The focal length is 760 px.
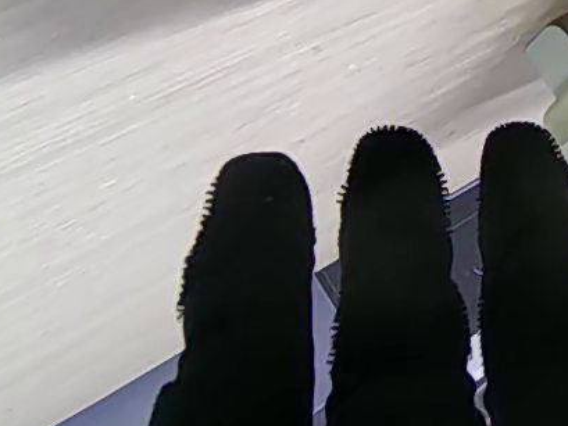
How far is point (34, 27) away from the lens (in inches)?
6.38

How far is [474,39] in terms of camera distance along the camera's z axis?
11.16 inches

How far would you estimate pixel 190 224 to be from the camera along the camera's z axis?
1.062 feet

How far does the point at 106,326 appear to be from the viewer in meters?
0.410

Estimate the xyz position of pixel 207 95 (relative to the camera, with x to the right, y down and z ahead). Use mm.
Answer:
(-20, -33, 224)

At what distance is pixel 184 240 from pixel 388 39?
0.137 m

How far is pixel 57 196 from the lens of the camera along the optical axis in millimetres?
243

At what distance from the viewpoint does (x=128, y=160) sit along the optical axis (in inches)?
9.52

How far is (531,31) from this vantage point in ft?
1.019

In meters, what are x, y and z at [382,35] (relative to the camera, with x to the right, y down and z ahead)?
(0.030, -0.056, 0.241)

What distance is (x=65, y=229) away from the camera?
0.267m

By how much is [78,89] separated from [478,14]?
0.453 ft

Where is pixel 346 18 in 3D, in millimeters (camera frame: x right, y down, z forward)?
(17, -56, 219)

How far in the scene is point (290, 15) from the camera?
203 mm
